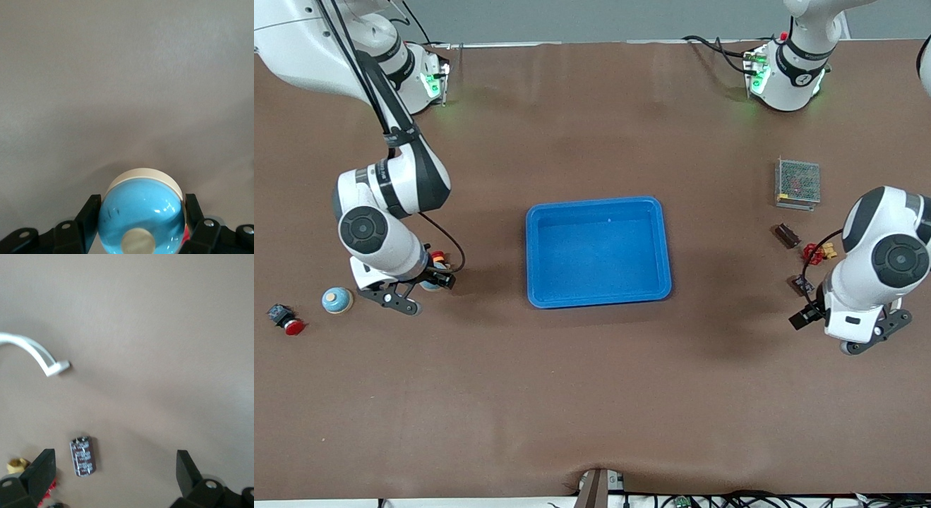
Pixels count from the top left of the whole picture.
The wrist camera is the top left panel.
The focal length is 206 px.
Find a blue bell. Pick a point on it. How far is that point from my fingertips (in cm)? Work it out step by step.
Where the fingertips would meet: pixel (142, 202), depth ≈ 16.4 cm
Blue bell: pixel (142, 214), depth ≈ 12.0 cm
Ahead = object depth - fingertip depth = 12.0 - 16.4 = -4.4 cm
Right of the fingertips ≈ 0.3 cm
Down from the fingertips ≈ -0.9 cm
Distance = sqrt(ahead^2 + right^2 + down^2) = sqrt((-4.4)^2 + 0.3^2 + (-0.9)^2) = 4.5 cm
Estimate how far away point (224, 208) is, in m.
0.250
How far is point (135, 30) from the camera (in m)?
0.207
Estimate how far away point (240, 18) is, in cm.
21.5
